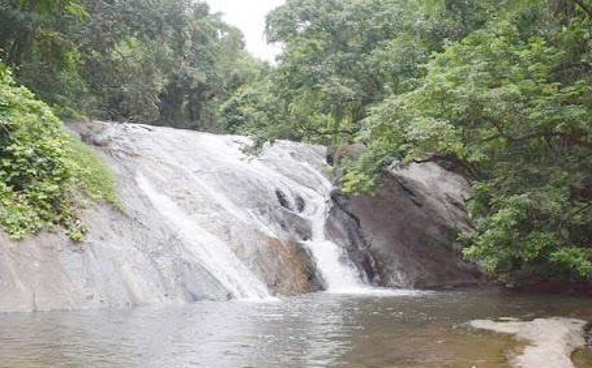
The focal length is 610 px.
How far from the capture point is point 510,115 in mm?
11089

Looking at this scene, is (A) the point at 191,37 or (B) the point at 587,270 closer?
(B) the point at 587,270

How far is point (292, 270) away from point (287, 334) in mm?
6455

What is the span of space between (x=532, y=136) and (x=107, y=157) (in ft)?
34.1

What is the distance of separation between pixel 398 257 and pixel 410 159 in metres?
4.85

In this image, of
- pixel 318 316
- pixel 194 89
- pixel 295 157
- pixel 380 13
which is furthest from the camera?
pixel 194 89

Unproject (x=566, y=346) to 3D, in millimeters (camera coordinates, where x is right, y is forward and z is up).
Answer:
(3360, 7502, -2016)

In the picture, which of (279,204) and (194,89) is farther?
(194,89)

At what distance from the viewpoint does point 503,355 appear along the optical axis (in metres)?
7.07

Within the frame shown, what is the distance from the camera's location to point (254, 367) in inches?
256

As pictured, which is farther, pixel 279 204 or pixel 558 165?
pixel 279 204

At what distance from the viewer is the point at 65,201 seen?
1194 centimetres

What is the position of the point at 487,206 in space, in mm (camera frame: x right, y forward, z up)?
(4583, 14606, -548)

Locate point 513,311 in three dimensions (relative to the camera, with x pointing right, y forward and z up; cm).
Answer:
(414, 1154, -242)

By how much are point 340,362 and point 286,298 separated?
6.80 m

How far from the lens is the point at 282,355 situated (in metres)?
7.09

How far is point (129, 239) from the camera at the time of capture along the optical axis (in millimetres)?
12499

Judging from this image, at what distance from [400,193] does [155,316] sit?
10.5 m

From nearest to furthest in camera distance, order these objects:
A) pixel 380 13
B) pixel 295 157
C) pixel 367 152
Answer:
pixel 367 152 < pixel 380 13 < pixel 295 157

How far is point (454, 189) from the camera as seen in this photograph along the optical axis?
19.6m

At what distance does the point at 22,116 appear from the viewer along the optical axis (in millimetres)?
11590

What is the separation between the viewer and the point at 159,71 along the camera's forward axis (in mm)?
21093

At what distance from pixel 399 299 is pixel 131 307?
19.1 feet
